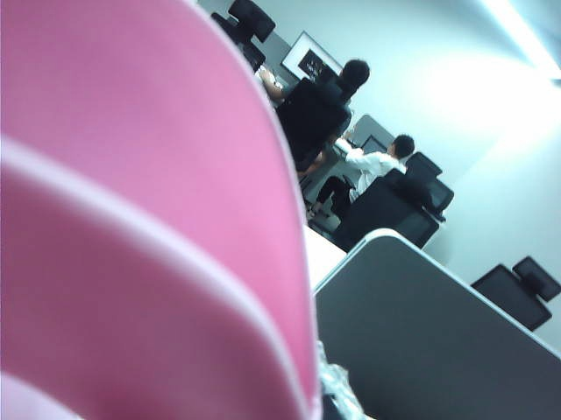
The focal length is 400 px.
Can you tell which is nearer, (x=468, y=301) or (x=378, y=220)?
(x=468, y=301)

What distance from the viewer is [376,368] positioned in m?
0.688

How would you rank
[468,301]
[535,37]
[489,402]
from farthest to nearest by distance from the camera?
1. [535,37]
2. [489,402]
3. [468,301]

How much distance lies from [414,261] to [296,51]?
2921 millimetres

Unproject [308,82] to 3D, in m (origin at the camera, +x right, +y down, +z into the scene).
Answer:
(0.149, -0.837, 2.644)

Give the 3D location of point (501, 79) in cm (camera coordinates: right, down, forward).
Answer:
(178.1, -107.0, 330.1)

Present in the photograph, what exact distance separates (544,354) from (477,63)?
315.8 cm

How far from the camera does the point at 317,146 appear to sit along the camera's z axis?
2877 mm

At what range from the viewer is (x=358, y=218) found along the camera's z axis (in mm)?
2039

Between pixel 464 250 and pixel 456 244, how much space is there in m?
0.093

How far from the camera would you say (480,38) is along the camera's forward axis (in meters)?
3.220

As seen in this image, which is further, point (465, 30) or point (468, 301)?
point (465, 30)

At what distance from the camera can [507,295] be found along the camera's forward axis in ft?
7.228

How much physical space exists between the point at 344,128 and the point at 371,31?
977mm

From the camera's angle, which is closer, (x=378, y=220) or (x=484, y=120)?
(x=378, y=220)

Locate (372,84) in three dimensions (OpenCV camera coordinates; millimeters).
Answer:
(727, -1047, 3356)

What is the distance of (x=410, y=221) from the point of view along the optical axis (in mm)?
1894

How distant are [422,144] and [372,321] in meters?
3.185

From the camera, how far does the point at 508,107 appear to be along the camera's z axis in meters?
3.364

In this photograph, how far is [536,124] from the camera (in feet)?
10.710

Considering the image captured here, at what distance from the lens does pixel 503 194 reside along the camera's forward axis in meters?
3.223

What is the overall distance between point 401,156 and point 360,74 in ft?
2.349

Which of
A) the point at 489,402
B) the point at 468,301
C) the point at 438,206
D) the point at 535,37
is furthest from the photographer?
the point at 535,37
